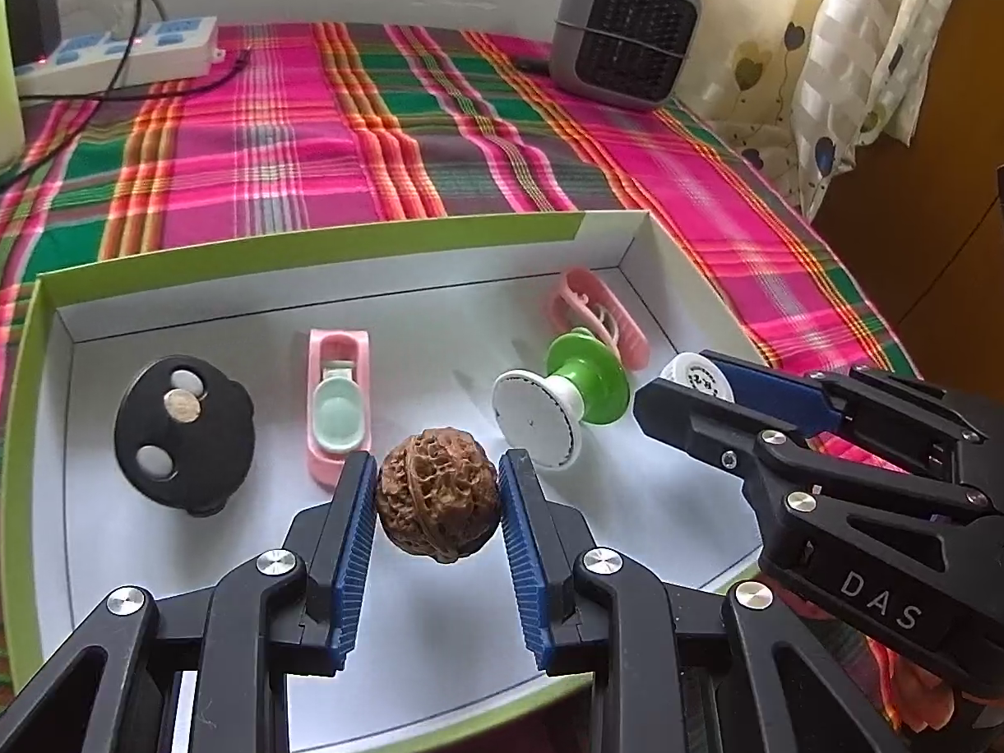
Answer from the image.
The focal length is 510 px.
**Question:** Depth estimate for the black disc, please.
**Answer:** around 12 cm

**Question:** Would a 7 cm slot accommodate the walnut widthwise?
**Answer:** yep

**Question:** Which is at a greater distance from the camera, the walnut or the spool?
**Answer:** the spool

**Question:** Depth reading at the tray?
**Answer:** around 13 cm

